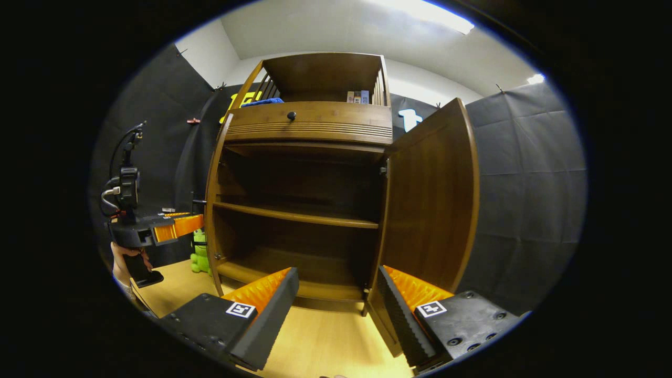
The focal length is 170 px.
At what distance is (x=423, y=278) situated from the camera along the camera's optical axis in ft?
0.65

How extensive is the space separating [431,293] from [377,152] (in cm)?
43.7

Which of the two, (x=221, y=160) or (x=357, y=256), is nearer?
(x=221, y=160)

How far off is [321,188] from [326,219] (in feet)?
1.34

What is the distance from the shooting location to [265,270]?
1.887 ft

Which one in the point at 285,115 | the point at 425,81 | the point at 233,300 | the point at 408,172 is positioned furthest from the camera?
the point at 425,81

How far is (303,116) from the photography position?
457 mm

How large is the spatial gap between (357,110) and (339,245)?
2.260 feet

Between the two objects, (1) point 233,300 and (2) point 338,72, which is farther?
(2) point 338,72

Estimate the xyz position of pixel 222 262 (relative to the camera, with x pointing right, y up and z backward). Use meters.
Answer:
(-0.467, -0.322, -0.511)

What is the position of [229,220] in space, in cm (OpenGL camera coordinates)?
(-45.0, -13.1, -58.8)

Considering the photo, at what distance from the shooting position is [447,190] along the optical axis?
18.9 cm

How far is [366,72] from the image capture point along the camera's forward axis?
66.5 centimetres

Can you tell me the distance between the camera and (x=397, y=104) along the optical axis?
1112 millimetres

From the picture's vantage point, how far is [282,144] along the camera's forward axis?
46.6 cm

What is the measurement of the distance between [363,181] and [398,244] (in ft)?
1.81

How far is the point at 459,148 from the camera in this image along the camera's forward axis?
16.3 centimetres

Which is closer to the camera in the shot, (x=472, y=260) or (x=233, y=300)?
(x=233, y=300)

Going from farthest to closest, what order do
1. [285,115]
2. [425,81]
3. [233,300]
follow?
[425,81] > [285,115] > [233,300]

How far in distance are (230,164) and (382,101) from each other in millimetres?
680

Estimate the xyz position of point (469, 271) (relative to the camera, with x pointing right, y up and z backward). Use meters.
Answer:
(0.800, -0.540, -0.682)

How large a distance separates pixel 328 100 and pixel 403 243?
97.7 cm

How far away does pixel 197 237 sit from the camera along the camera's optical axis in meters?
0.50
